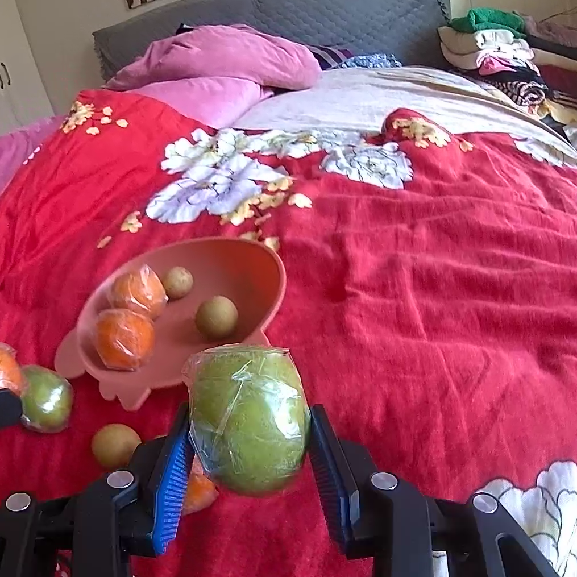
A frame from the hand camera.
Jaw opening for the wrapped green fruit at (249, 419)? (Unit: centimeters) ~3.5 cm
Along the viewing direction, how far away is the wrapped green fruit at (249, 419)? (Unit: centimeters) ~9.3 cm
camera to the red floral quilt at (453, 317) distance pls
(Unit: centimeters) ~18.1 cm
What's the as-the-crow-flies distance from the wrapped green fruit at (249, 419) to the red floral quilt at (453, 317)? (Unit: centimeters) ~15.2 cm
